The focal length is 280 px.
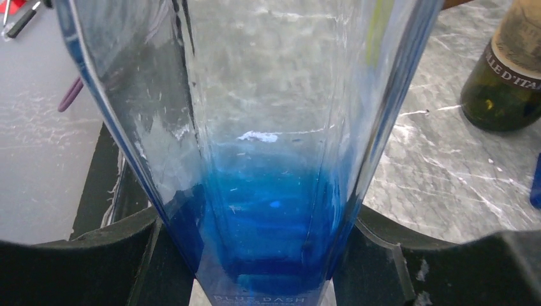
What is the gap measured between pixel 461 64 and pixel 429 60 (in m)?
0.035

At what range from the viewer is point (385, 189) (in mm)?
285

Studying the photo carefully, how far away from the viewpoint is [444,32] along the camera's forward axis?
0.357 metres

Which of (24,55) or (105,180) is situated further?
(24,55)

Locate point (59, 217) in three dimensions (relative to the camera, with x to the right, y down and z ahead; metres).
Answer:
(-0.280, 0.084, 0.354)

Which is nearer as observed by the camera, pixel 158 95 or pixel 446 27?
pixel 158 95

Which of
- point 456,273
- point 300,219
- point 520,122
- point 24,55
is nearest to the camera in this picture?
point 456,273

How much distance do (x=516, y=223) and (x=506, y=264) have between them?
29.0cm

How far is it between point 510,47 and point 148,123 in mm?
270

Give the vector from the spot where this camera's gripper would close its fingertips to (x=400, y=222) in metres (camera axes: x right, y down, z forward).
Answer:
(0.128, 0.050, 0.119)

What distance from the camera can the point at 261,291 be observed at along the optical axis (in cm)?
11.3

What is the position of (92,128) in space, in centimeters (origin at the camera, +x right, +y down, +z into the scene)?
(-27.5, -3.5, 41.3)

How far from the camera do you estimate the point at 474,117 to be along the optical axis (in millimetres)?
287

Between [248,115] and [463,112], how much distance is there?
1.036ft

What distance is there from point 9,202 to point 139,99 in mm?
474

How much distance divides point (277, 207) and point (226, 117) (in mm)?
33

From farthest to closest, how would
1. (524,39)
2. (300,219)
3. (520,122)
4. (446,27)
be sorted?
(446,27)
(520,122)
(524,39)
(300,219)

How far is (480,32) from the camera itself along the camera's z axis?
34.5cm

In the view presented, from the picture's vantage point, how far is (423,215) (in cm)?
26.6

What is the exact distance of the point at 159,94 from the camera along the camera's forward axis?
0.066 meters

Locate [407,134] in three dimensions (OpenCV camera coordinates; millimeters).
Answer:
(146, -20, 306)

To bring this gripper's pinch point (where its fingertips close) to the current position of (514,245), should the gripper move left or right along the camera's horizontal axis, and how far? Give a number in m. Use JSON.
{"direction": "right", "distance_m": 0.034}

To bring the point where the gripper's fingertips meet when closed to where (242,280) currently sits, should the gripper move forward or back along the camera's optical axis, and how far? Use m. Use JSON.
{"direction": "back", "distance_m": 0.040}

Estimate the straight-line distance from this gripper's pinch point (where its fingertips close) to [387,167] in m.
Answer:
0.192

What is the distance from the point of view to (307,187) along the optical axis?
84mm

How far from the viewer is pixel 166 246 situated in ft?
0.299

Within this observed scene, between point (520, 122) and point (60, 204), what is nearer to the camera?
point (520, 122)
